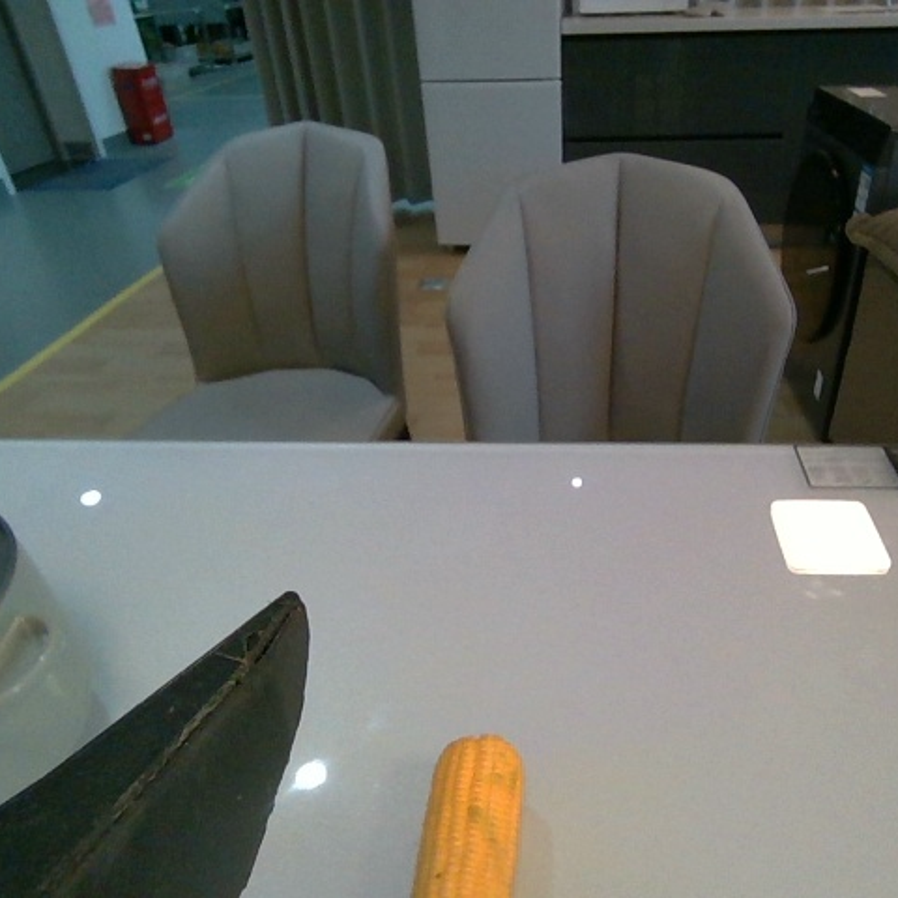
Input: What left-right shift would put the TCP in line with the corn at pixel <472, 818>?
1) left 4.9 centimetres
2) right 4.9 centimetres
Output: 1
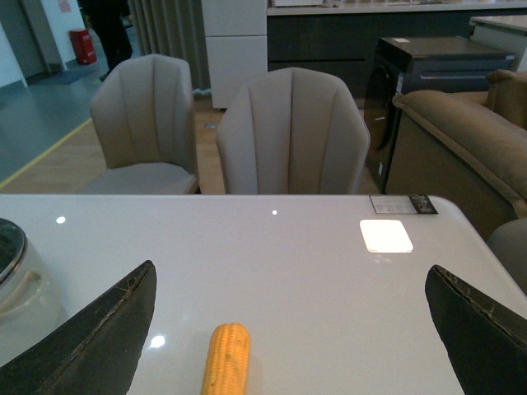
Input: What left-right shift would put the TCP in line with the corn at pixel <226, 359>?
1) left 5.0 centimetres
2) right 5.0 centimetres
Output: 1
